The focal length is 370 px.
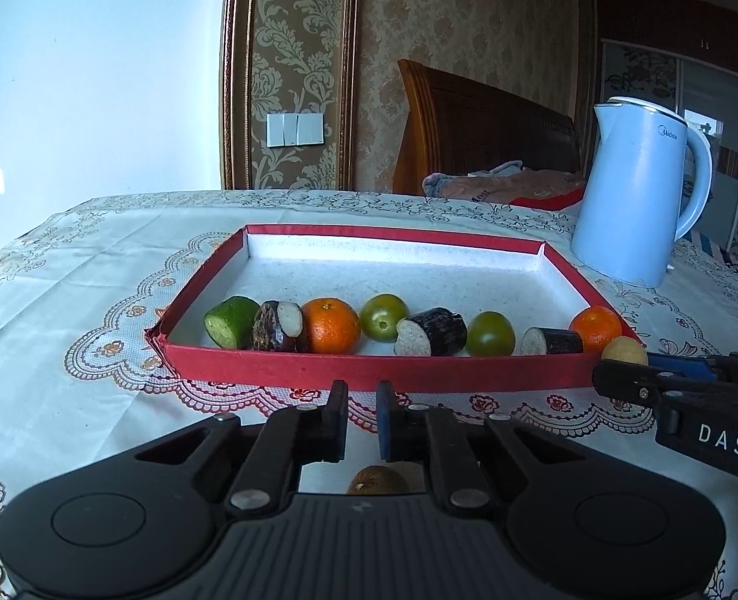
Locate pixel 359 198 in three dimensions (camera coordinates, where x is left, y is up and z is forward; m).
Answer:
(0.016, 0.171, 0.615)

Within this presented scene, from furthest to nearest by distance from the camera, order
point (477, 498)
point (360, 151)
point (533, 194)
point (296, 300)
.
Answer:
point (533, 194), point (360, 151), point (296, 300), point (477, 498)

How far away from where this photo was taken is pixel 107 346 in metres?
0.228

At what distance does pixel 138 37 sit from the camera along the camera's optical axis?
584 mm

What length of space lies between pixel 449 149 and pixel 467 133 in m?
0.163

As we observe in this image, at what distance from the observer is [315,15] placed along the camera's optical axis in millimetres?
803

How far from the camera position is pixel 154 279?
1.057 feet

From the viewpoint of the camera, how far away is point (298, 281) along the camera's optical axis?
330 millimetres

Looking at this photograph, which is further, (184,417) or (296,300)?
(296,300)

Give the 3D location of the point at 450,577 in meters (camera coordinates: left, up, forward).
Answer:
(-0.012, -0.040, 0.042)

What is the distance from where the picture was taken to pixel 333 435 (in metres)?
0.096

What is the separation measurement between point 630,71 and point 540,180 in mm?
2479

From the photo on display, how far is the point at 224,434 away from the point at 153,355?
182 millimetres

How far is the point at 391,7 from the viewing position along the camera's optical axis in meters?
0.989

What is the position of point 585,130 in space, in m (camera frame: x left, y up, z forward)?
(-1.779, 1.380, 2.459)

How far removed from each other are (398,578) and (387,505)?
1.7cm

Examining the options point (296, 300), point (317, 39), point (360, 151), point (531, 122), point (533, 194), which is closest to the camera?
point (296, 300)

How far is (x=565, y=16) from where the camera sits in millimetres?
1766

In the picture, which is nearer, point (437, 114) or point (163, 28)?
point (163, 28)

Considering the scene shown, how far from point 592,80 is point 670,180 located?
3.039m

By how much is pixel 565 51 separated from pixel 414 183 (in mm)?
1937

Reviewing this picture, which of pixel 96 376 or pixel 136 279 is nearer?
pixel 96 376

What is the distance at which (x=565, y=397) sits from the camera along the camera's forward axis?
21.7cm
